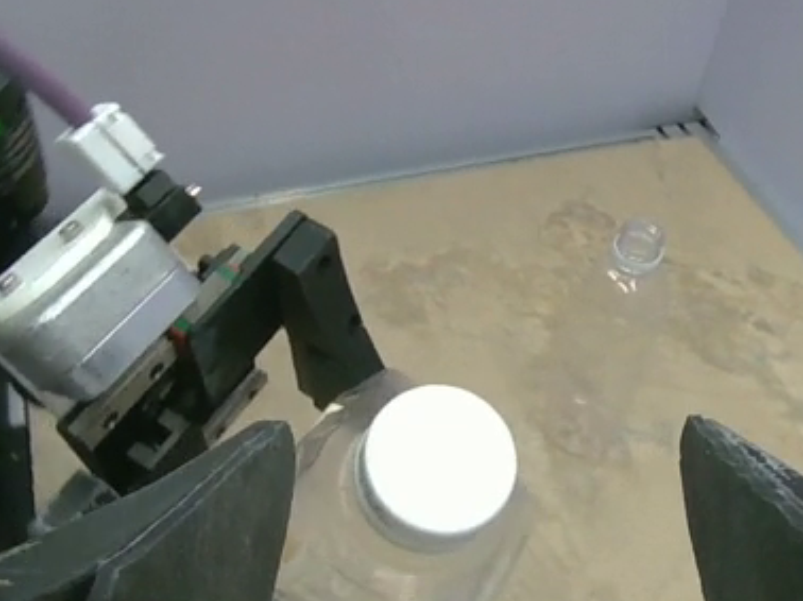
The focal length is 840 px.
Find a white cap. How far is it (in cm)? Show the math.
Pixel: (440, 459)
Endpoints: (371, 507), (502, 419)
Apparent size = √((502 - 371)² + (507 - 419)²) = 158 px
Real size ≈ 3.9 cm
Depth = focal length × real size / apparent size = 840 × 3.9 / 158 = 20.7 cm
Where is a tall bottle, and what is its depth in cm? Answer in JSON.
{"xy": [610, 323], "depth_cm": 54.6}
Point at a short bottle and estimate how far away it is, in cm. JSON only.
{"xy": [413, 508], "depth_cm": 19.6}
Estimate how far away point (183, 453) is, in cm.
29.2
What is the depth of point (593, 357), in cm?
57.1
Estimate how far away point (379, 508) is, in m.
0.20
